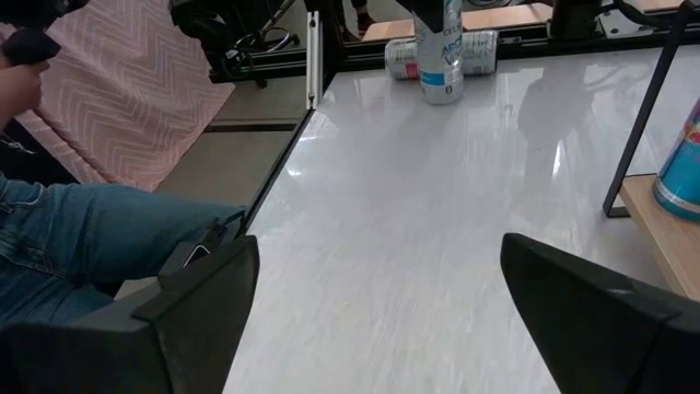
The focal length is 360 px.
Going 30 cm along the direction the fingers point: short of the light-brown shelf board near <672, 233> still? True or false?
false

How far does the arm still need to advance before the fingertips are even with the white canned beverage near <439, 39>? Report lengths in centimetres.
approx. 37.3 cm

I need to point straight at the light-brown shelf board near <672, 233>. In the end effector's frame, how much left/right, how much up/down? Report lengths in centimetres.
21.8 cm to the right, 5.5 cm down

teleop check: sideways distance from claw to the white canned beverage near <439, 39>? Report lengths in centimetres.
10.0 cm to the right

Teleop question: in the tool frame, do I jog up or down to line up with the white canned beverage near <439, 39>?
up

